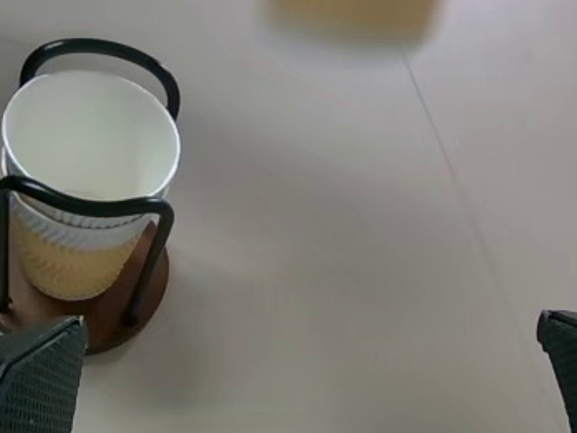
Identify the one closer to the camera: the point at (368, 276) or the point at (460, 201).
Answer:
The point at (368, 276).
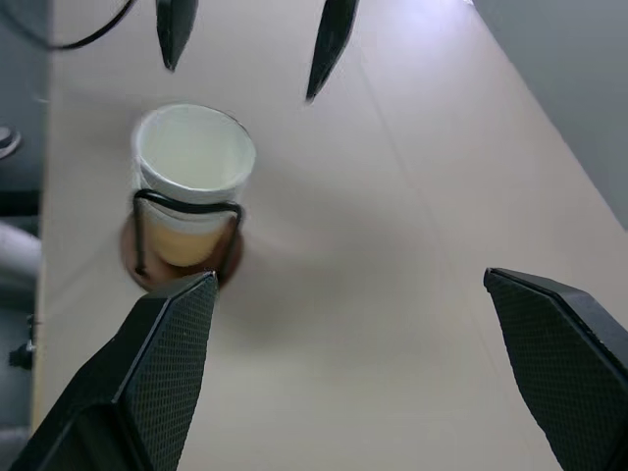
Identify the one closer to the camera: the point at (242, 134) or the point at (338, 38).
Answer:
The point at (338, 38).
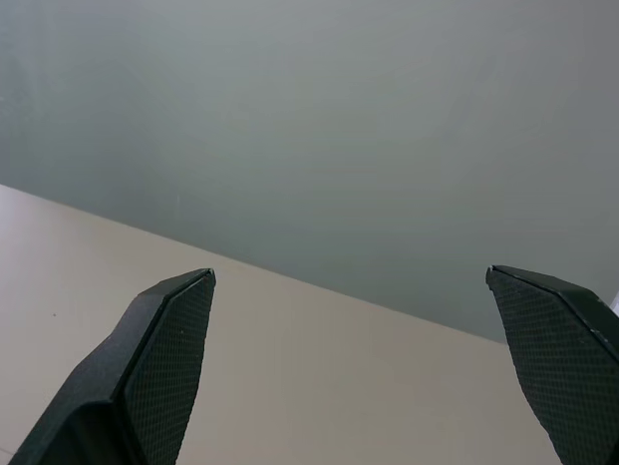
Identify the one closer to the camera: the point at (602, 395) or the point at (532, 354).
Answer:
The point at (602, 395).
